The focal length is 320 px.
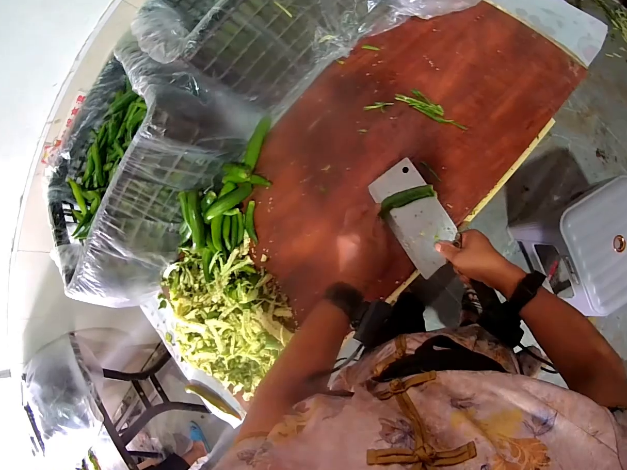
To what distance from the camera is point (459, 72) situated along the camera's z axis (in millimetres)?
492

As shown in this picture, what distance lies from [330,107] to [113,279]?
1.780 ft

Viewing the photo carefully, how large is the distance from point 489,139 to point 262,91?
1.360 ft

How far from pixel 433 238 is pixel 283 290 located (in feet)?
0.954

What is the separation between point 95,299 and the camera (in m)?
0.528

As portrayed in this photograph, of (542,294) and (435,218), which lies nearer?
(542,294)

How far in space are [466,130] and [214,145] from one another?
0.460 meters

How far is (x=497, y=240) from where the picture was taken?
3.566 ft

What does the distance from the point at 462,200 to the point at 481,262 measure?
0.140 metres

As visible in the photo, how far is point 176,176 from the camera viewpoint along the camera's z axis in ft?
1.806

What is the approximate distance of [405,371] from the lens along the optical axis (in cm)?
34.3

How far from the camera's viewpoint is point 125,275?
0.603 metres

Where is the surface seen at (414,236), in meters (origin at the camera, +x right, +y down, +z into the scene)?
(0.160, 0.001, 0.485)

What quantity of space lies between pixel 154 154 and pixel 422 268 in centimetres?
47.3

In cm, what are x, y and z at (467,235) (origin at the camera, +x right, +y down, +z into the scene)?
(22.3, -0.1, 42.4)

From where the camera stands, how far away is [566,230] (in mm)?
591

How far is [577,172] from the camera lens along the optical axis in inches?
38.80

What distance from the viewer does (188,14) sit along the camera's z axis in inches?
22.04

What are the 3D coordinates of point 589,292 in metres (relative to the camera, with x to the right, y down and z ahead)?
(0.670, 0.133, 0.544)

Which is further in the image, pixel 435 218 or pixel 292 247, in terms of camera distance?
pixel 292 247
